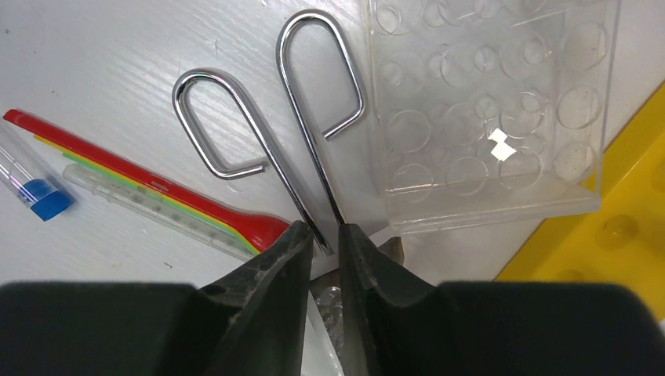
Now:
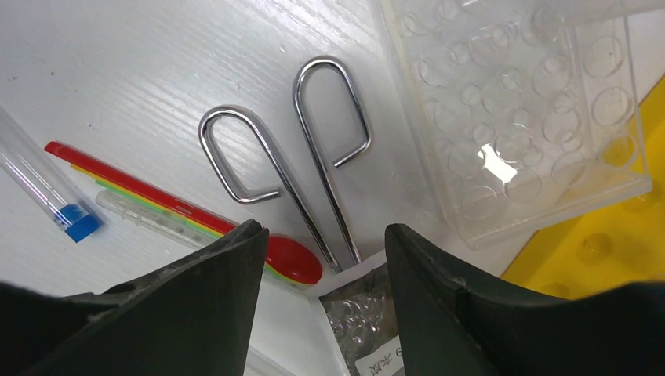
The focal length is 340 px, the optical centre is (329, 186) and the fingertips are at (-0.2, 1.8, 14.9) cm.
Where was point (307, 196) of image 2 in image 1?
[295, 171]
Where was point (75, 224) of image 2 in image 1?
[42, 201]
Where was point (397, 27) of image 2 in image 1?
out of view
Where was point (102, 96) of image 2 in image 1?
[65, 58]
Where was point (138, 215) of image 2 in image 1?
[110, 191]
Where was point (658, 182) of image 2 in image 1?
out of view
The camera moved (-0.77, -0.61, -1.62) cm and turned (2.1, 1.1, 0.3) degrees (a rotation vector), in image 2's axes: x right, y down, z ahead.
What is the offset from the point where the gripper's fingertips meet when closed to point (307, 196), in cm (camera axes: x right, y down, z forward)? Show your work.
In image 1: (295, 171)
Lens distortion: small
With the camera's turn undone = (295, 171) rotated by (-2.1, -1.1, -0.3) degrees = (288, 184)
Disparity in x = 288 − 307 = -19 px
Pixels from centre = 288 − 329 = -41 px
Depth = (focal length × move right − pixels from centre × move ahead) / disparity = (340 × (-0.77) − (-41) × (-1.62)) / (-19) = (-261.8 − 66.42) / (-19) = -328.22 / (-19) = 17.3 cm
Right of the camera = (x − centre x) × depth / focal length = (307 − 329) × 17.3 / 340 = -1.1 cm
Down from the camera = (y − centre y) × depth / focal length = (196 − 186) × 17.3 / 340 = 0.5 cm
Offset = (right, down, depth) − fingertips = (-1.1, 0.5, 17.3) − (-0.2, 1.8, 14.9) = (-0.9, -1.3, 2.4) cm
Would closing now pinch that exact spot? no
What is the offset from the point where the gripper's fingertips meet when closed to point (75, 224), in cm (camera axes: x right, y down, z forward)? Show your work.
In image 1: (42, 201)
Lens distortion: small
With the camera's turn undone = (42, 201) rotated by (-2.1, -1.1, -0.3) degrees = (30, 215)
Disparity in x = 30 − 75 = -45 px
Pixels from centre = 30 − 329 = -299 px
Depth = (focal length × move right − pixels from centre × move ahead) / disparity = (340 × (-0.77) − (-299) × (-1.62)) / (-45) = (-261.8 − 484.38) / (-45) = -746.18 / (-45) = 16.6 cm
Right of the camera ≈ -12.6 cm
Down from the camera ≈ 1.9 cm
Offset = (right, down, depth) − fingertips = (-12.6, 1.9, 16.6) − (-0.2, 1.8, 14.9) = (-12.4, 0.1, 1.7) cm
Would closing now pinch that exact spot? no
